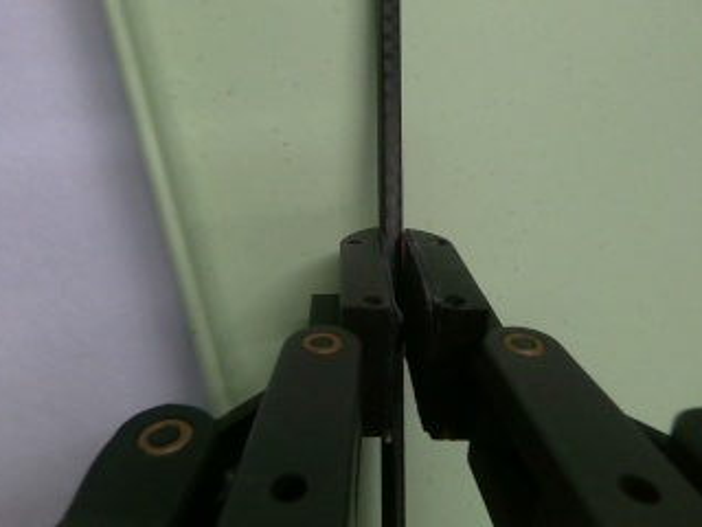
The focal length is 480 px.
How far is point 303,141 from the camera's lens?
0.109 m

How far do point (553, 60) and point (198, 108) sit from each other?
107 mm

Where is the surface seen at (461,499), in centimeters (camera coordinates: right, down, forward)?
(2.7, 5.8, 11.6)

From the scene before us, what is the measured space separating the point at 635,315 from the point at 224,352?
124mm

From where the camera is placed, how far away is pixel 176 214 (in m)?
0.091

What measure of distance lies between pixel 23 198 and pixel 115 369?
37mm

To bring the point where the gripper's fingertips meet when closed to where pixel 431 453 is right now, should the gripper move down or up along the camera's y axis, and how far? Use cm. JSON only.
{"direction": "down", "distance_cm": 4.0}

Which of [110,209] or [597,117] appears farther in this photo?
[597,117]

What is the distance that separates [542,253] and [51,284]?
0.120 metres

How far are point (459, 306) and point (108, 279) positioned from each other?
6.8cm

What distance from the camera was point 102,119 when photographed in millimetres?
96

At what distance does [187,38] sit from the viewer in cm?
10.1

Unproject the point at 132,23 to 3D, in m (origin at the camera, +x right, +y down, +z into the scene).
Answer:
(-0.044, -0.049, 0.095)

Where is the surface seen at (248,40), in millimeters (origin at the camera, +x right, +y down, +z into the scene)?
(-23, -50, 107)

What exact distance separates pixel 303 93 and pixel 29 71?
55 millimetres

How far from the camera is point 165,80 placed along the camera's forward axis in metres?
0.098

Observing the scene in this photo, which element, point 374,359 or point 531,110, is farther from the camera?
point 531,110

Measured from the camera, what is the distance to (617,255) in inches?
5.76

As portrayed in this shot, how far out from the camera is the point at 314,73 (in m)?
0.112

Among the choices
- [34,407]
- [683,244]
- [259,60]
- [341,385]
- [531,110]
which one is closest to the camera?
[341,385]

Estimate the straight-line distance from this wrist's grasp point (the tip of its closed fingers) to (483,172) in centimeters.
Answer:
4.2

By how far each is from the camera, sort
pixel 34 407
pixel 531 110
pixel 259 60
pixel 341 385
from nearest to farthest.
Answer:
pixel 341 385 < pixel 34 407 < pixel 259 60 < pixel 531 110

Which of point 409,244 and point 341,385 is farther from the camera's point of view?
point 409,244

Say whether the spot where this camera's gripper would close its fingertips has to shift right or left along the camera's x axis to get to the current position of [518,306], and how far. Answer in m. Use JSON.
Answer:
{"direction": "right", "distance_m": 0.037}

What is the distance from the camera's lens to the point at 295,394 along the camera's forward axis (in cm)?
6.0

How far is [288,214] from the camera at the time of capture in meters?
0.106

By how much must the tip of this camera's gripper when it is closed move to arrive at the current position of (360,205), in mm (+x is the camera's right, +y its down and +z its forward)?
(-6, -15, -2)
